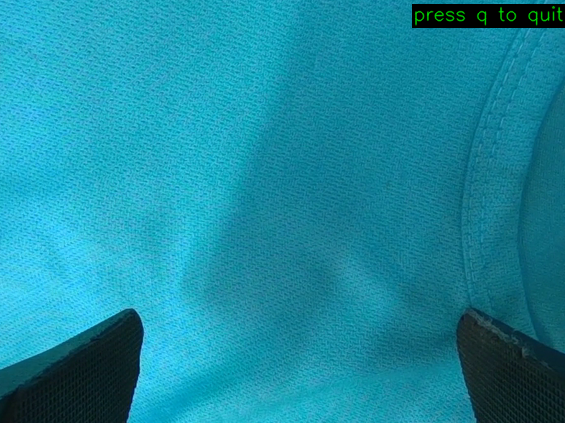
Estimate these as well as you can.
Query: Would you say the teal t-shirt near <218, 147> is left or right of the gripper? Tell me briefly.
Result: Going by the photo, left.
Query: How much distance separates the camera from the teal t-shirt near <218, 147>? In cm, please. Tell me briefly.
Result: The camera is 14.2 cm from the teal t-shirt near <218, 147>.
